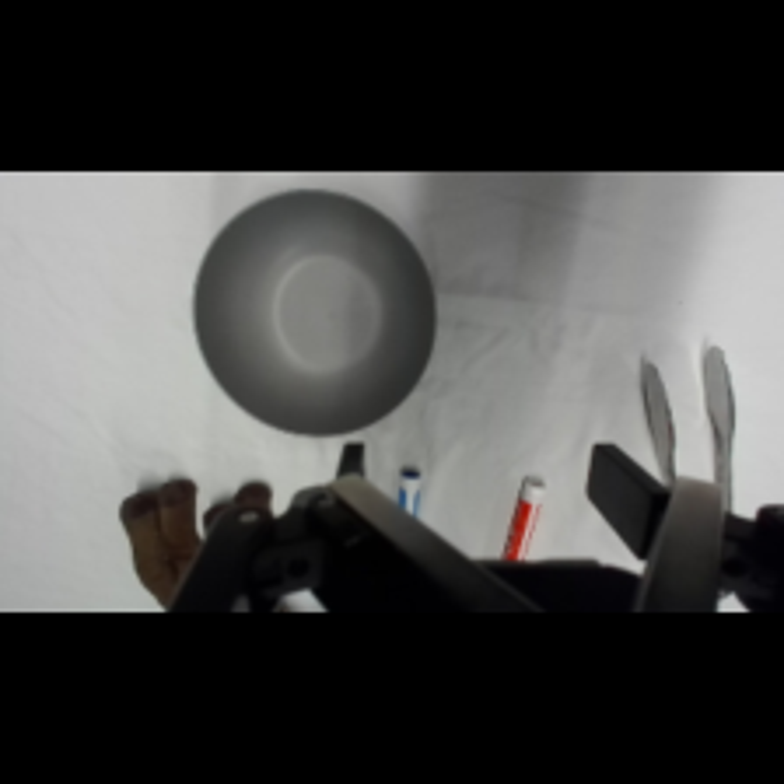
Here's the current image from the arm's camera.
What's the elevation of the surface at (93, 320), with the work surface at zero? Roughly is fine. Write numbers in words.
zero centimetres
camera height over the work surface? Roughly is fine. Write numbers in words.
thirty-seven centimetres
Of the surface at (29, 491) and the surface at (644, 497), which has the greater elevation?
the surface at (644, 497)
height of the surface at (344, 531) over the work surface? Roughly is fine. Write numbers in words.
twenty-eight centimetres
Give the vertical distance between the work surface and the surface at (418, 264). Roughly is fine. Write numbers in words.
two centimetres
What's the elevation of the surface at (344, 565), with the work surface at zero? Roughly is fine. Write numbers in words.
twenty-eight centimetres
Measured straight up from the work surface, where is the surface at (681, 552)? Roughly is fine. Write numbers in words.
twenty-nine centimetres
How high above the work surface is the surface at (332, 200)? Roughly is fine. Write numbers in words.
two centimetres
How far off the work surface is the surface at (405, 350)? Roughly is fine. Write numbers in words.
two centimetres
